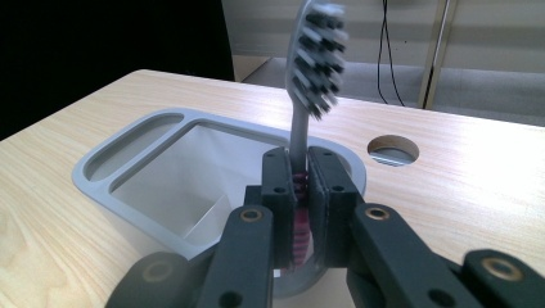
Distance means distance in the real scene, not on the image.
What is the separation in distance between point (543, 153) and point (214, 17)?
1267mm

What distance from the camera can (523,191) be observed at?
22.5 centimetres

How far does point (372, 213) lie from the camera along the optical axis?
0.232ft

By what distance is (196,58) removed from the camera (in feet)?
4.83

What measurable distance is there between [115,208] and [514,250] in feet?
0.82

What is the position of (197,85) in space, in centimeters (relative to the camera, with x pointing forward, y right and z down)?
(49.0, -13.1, -12.0)

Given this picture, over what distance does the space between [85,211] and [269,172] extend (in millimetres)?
287

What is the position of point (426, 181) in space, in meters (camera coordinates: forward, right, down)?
(0.249, 0.138, 0.025)

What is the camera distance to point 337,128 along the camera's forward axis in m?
0.33

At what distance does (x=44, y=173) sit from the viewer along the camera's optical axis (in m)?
0.36

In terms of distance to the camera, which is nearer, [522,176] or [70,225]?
[522,176]

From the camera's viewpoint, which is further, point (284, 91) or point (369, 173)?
point (284, 91)

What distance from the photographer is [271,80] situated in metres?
1.96

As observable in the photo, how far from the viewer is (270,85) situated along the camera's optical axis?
1888mm

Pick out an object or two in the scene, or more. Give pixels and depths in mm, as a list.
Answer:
- grey plastic holder (160, 186): 188 mm
- grey toothbrush (302, 121): 99 mm

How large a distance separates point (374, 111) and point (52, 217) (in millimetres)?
381

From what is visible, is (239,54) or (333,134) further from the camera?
(239,54)

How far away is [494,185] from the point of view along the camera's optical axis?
233mm
